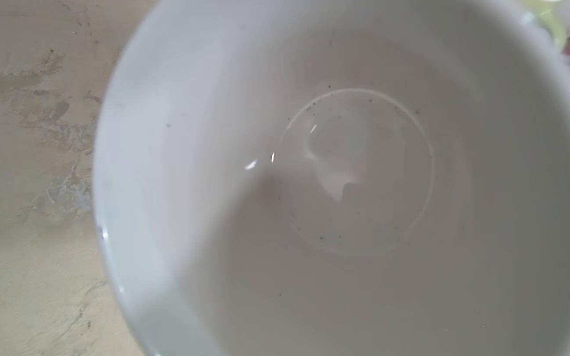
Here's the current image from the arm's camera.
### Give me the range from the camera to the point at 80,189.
I'd estimate 24.8 centimetres.

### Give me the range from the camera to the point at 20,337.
I'd estimate 21.7 centimetres.

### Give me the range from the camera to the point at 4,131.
I'd estimate 25.0 centimetres.

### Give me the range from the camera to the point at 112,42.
I'd estimate 28.3 centimetres.

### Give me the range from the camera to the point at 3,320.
I'd estimate 21.8 centimetres.

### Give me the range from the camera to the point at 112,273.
I'd estimate 6.1 centimetres.

